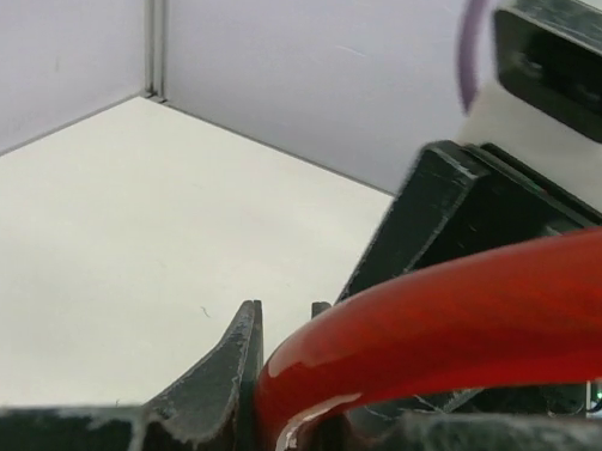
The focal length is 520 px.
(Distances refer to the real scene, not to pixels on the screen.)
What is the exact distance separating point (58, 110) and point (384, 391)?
875 mm

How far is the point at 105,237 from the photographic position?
61.8 cm

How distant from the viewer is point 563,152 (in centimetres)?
16.4

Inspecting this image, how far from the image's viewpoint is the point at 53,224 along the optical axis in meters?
0.621

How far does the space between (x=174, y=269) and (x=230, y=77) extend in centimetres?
46.0

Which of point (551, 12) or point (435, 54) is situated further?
point (435, 54)

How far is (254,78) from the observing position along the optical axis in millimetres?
908

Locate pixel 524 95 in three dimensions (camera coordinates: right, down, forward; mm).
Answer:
(70, -41, 164)

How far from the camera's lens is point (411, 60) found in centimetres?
78.2

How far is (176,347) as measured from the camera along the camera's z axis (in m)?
0.505

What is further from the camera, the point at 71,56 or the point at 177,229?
the point at 71,56

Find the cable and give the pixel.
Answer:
[291, 431]

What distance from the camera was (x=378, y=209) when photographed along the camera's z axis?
0.774 meters

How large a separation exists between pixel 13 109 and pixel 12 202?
7.19 inches

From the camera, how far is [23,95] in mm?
750

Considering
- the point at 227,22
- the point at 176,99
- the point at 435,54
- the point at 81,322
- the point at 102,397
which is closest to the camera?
the point at 102,397

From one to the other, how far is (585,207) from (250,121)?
0.834m

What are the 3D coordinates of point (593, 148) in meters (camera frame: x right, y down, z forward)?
(0.089, -0.023, 0.159)
